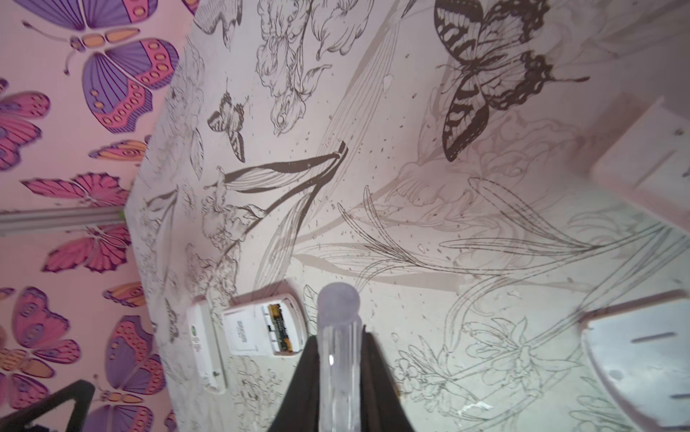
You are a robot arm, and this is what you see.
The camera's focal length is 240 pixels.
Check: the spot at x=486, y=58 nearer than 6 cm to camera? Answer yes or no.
No
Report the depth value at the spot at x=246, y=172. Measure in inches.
11.1 in
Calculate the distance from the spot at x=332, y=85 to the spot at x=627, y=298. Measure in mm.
208 mm
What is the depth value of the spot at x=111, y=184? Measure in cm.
57.8 cm
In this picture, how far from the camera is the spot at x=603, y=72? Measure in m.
0.108 m
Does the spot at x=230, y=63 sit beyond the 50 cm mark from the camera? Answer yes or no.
No
